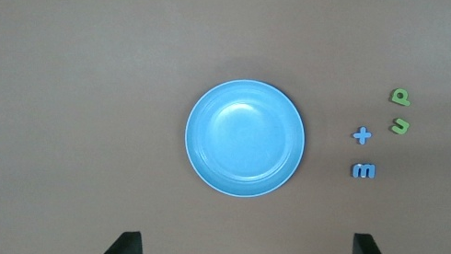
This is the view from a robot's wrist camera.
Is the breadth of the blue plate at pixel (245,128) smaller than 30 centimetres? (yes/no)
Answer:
yes
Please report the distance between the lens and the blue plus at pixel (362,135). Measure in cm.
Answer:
61.1
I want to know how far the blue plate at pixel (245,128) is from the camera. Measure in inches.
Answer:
24.1
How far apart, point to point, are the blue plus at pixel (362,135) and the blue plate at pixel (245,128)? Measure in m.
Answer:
0.200
